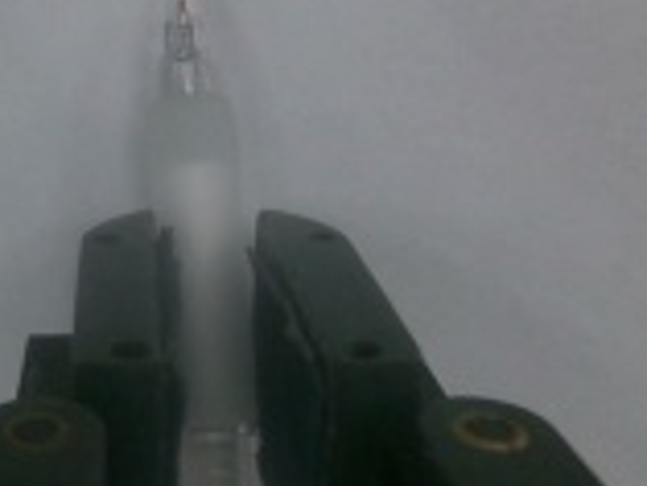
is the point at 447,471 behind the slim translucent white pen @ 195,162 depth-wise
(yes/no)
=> No.
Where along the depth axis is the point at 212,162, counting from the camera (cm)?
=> It's 9.2 cm away.
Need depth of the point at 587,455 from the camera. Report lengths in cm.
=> Close to 11.8 cm.
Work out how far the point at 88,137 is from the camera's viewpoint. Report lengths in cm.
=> Roughly 11.0 cm from the viewpoint.
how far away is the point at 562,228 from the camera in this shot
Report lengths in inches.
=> I'd say 4.7 in.
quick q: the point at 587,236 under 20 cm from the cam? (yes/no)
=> Yes.
